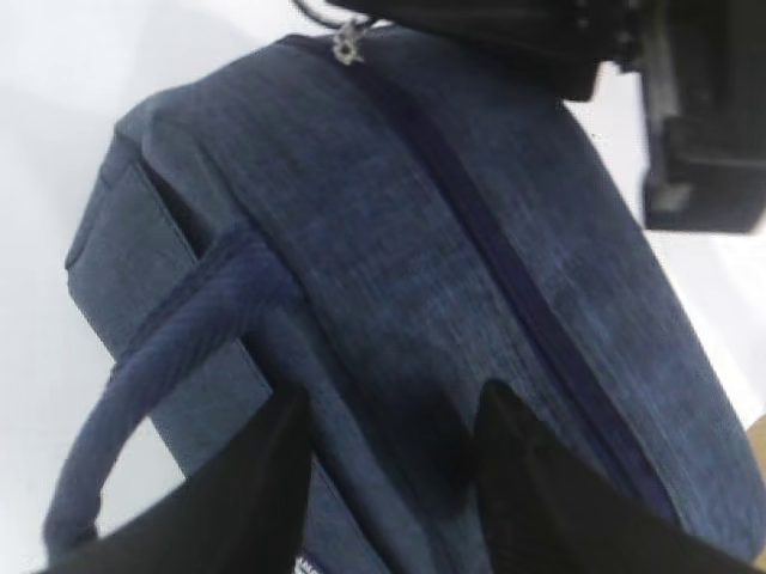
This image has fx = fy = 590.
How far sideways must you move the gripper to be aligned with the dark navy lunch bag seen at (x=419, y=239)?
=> 0.5 centimeters to the right
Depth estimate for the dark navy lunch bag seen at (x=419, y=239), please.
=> 12.3 centimeters
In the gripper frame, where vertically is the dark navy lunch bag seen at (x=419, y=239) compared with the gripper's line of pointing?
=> 3.7 centimeters up
